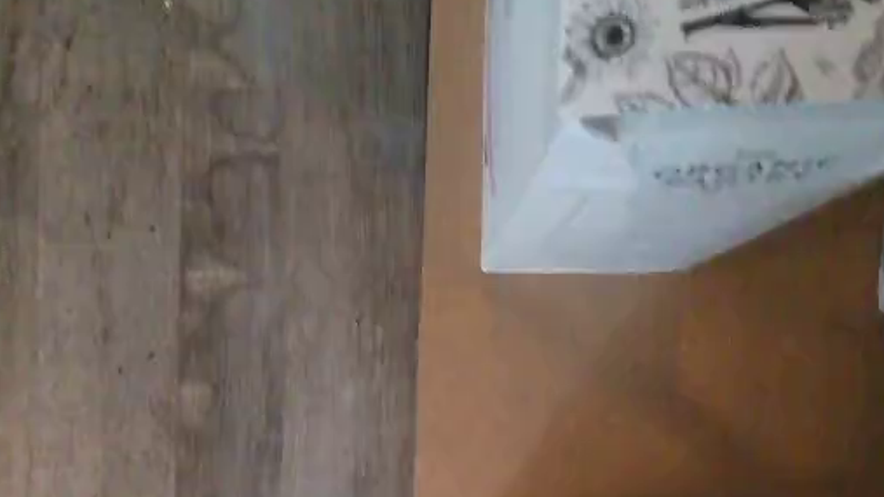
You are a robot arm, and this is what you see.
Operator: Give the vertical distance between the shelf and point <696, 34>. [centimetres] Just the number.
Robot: 18.5
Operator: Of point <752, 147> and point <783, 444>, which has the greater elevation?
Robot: point <752, 147>
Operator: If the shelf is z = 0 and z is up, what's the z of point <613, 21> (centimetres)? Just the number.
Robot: 18.3
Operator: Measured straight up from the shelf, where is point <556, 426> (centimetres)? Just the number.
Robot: 0.0
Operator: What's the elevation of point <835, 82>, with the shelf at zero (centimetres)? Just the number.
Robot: 18.7
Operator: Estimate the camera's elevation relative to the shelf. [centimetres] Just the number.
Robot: 33.7
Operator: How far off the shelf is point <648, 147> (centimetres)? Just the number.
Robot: 17.5
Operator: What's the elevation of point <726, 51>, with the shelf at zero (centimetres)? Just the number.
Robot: 18.5
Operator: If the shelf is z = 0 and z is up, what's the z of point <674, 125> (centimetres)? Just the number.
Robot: 18.1
